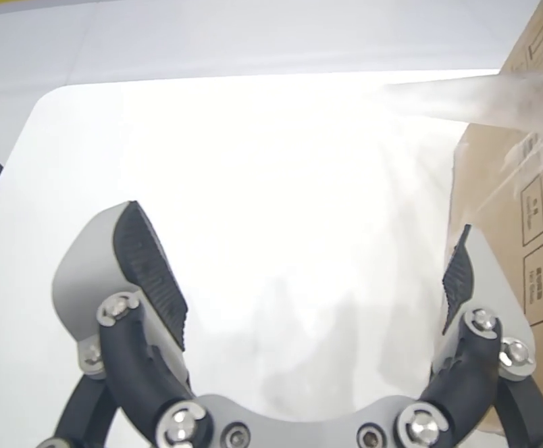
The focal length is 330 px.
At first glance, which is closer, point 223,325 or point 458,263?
point 458,263

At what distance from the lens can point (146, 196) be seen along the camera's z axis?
0.289 m

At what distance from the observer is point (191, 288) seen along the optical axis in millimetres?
247

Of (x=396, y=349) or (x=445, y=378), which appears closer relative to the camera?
(x=445, y=378)

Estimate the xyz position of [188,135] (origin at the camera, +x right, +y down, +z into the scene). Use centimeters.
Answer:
(-8.1, -8.8, 32.2)

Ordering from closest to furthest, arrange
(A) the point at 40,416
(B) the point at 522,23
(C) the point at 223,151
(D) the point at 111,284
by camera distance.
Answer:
(D) the point at 111,284
(A) the point at 40,416
(C) the point at 223,151
(B) the point at 522,23

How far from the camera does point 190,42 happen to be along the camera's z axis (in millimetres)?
1484

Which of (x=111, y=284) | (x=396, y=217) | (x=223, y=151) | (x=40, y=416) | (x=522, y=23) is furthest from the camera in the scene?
(x=522, y=23)

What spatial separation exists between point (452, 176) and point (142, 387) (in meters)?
0.298

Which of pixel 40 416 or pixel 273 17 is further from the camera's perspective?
pixel 273 17

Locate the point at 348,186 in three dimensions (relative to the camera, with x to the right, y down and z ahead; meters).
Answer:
(0.069, -0.034, 0.284)

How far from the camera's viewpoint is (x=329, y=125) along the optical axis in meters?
0.322

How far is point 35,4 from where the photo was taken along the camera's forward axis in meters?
1.689

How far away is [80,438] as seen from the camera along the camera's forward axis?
78 millimetres

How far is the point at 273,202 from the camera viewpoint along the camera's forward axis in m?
0.280

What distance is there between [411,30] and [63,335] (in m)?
1.851

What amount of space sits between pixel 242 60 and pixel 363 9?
0.756 meters

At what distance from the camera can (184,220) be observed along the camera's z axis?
0.276 meters

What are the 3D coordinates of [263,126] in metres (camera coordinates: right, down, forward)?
(-0.008, -0.100, 0.326)

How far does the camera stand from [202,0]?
165.9 centimetres

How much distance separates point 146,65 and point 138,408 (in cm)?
160.7

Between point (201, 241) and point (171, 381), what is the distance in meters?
0.191

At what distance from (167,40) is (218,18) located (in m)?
0.287
